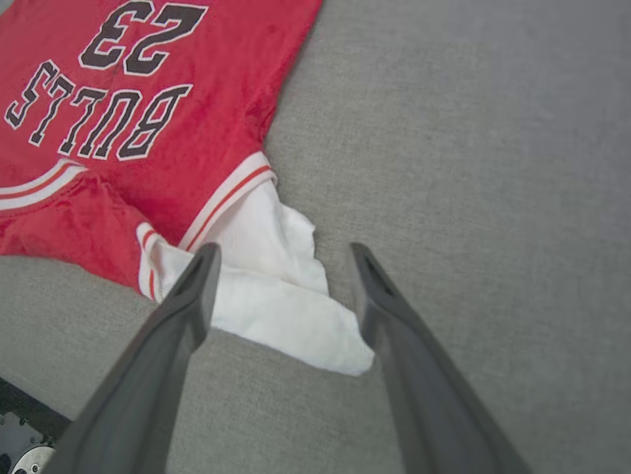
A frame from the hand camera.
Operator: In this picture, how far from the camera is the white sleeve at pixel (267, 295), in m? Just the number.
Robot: 0.166
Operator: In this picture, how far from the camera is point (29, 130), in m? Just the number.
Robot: 0.224
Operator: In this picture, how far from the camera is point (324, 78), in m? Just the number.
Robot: 0.220
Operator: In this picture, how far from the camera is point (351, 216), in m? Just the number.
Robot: 0.192
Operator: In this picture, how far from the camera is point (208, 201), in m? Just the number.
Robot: 0.190
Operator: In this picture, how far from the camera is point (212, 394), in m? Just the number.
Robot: 0.174
